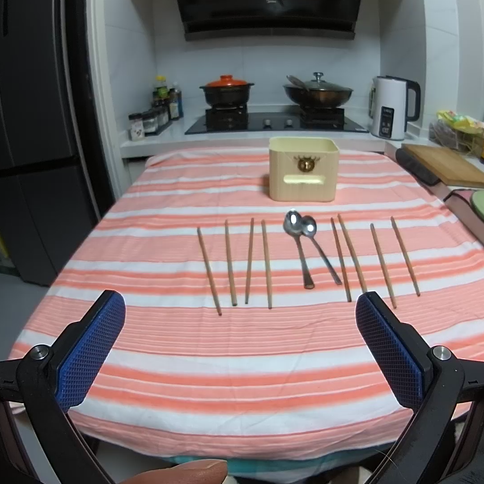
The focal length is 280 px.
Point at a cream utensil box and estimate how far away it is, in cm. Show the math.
Position in the image: (304, 163)
Opposite edges: (269, 169), (337, 169)
Size in pixels = 337 - 269 = 68 px
Physical size ≈ 15.8 cm
Depth = focal length × physical size / size in pixels = 280 × 15.8 / 68 = 65.1 cm
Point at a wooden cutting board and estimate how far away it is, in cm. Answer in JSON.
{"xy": [453, 169], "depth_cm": 60.2}
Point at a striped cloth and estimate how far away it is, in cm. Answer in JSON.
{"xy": [254, 384], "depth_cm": 26.9}
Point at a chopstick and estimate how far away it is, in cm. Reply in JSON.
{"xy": [406, 256], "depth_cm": 43.8}
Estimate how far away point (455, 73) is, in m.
0.81
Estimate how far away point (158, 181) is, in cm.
79.9
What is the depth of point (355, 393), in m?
0.24
